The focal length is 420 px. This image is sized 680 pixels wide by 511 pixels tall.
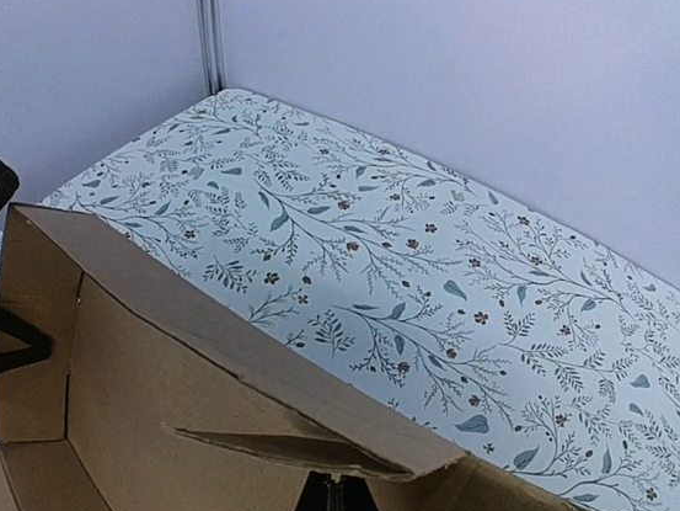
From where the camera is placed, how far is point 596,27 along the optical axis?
374mm

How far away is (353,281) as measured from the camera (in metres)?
0.466

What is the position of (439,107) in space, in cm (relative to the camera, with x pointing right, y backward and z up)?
(14.5, -57.3, 21.4)

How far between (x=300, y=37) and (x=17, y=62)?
1.481 feet

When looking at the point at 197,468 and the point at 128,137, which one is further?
the point at 128,137

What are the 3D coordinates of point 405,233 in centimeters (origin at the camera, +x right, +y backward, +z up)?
(8.2, -52.2, 2.8)

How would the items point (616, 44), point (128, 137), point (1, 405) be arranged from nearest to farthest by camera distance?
point (1, 405), point (616, 44), point (128, 137)

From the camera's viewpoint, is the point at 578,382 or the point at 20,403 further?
the point at 578,382

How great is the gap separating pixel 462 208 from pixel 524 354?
0.749 feet

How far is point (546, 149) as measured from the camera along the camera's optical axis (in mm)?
512

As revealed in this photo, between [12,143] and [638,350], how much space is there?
3.008 ft

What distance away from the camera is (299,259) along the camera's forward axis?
0.483 meters

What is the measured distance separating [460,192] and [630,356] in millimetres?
324

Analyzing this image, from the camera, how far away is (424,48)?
52.7cm

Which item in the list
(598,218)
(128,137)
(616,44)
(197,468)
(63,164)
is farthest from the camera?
(128,137)

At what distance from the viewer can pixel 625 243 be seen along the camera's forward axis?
51.0 cm

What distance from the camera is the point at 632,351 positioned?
1.361ft

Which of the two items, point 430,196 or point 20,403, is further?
point 430,196

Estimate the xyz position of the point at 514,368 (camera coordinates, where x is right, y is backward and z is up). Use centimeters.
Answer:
(18.2, -40.0, -11.7)

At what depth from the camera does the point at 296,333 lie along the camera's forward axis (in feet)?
1.371

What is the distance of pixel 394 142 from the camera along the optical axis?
66.0 cm

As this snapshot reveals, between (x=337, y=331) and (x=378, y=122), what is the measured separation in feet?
1.240

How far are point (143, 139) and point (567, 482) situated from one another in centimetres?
76.2
